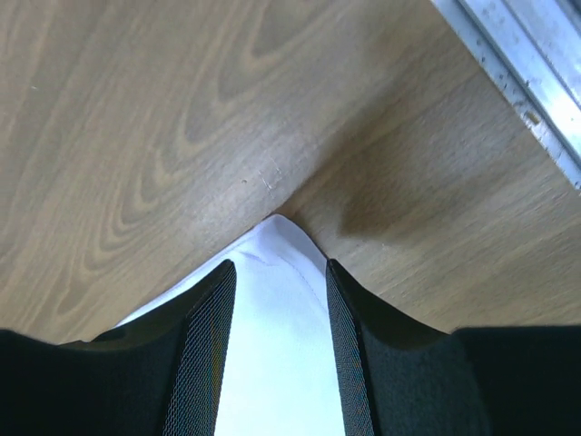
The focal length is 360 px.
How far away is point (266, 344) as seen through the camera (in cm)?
20.3

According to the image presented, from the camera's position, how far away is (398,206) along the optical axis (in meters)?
0.149

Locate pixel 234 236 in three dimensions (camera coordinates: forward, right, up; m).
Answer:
(0.178, -0.029, -0.008)

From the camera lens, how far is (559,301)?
147 mm

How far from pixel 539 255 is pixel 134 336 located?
149mm

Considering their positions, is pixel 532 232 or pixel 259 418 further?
pixel 259 418

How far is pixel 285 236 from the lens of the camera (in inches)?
6.55

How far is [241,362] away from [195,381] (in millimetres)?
133

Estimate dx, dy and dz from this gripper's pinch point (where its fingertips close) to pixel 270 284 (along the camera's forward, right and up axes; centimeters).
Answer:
(3.5, -0.5, -1.4)

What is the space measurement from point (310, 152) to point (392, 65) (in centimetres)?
4.5

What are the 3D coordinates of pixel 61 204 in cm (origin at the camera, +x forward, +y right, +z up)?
(20.2, -13.3, 0.9)

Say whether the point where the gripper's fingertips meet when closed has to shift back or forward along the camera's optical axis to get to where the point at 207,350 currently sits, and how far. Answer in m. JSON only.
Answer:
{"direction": "back", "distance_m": 0.048}

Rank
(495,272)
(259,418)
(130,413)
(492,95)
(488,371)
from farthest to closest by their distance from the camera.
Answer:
1. (259,418)
2. (495,272)
3. (492,95)
4. (130,413)
5. (488,371)

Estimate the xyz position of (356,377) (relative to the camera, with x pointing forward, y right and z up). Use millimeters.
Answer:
(80, 14, -36)

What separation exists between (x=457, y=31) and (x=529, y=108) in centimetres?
4.1

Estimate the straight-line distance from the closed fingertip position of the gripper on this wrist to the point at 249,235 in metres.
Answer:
0.033

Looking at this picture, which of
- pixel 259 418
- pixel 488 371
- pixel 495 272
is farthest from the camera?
pixel 259 418

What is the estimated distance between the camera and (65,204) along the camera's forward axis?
7.92 inches

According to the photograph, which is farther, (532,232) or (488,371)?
(532,232)

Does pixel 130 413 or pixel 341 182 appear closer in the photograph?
pixel 130 413

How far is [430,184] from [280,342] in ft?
0.388

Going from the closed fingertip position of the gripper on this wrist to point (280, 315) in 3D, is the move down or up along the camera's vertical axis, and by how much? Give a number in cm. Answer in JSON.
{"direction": "down", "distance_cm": 3.2}

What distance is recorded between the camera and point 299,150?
151 mm

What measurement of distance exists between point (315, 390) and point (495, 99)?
0.175 metres

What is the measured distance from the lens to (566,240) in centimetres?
13.6

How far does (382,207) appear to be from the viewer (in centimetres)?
15.1

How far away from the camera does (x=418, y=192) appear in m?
0.144
